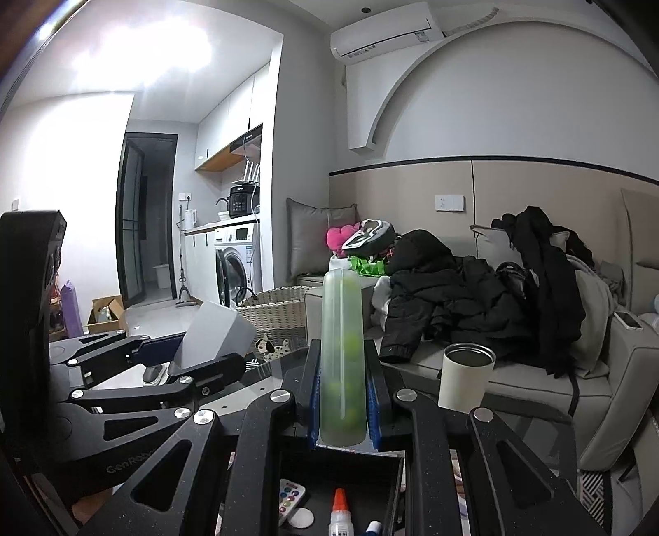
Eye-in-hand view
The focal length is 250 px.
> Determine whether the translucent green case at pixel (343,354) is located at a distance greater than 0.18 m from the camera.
No.
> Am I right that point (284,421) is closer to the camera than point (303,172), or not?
Yes.
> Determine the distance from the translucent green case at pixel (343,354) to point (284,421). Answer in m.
0.04
